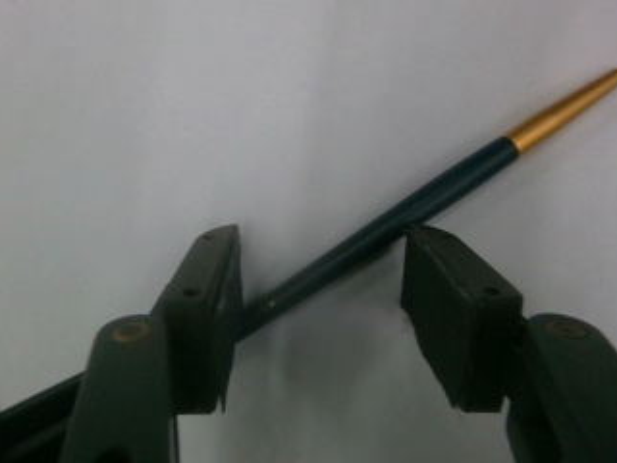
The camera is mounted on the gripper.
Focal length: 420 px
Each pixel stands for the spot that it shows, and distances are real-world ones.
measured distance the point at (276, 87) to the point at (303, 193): 3.0 centimeters
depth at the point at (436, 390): 11.1 centimeters
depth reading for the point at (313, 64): 11.4 centimeters
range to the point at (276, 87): 11.4 centimeters
